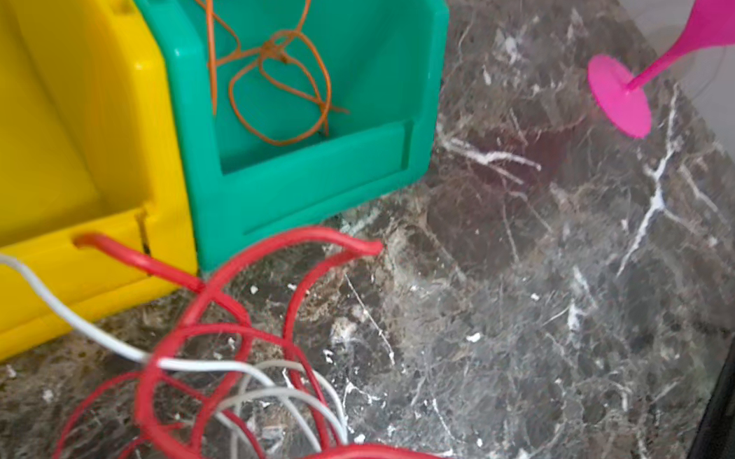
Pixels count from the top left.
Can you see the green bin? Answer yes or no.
Yes
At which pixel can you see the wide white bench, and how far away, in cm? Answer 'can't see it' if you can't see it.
can't see it
